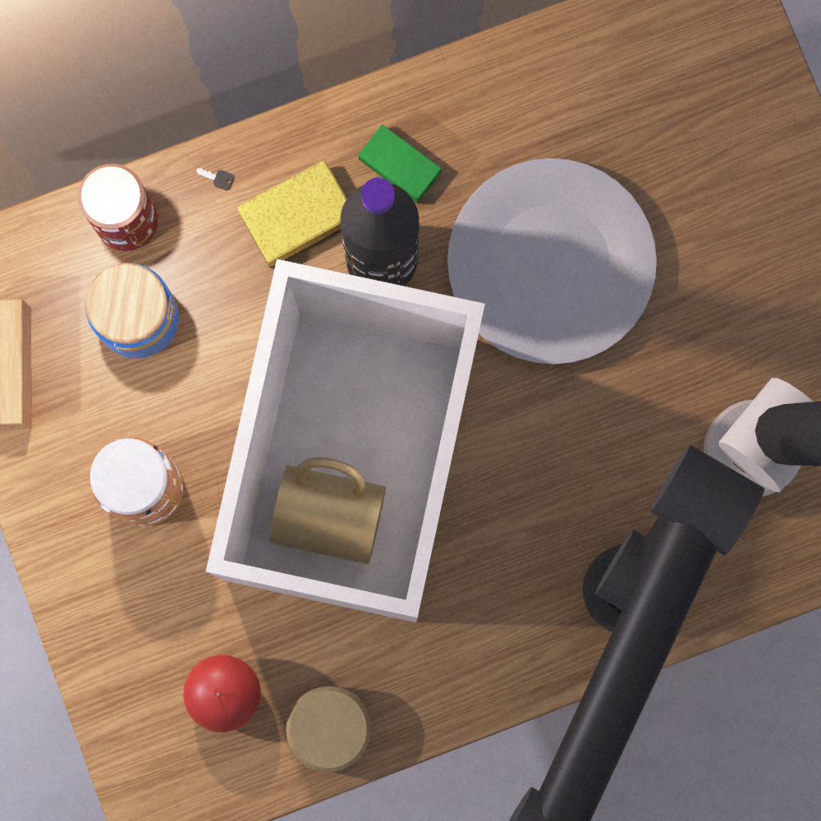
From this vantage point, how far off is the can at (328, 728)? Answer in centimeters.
211 cm
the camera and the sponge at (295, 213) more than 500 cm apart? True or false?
False
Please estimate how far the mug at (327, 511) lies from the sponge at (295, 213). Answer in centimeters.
32 cm
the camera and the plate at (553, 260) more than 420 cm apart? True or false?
False
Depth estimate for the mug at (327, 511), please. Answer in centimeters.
208 cm
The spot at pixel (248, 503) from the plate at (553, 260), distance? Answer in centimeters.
42 cm
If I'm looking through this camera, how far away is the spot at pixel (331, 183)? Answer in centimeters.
217 cm
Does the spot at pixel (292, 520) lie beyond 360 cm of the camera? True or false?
False
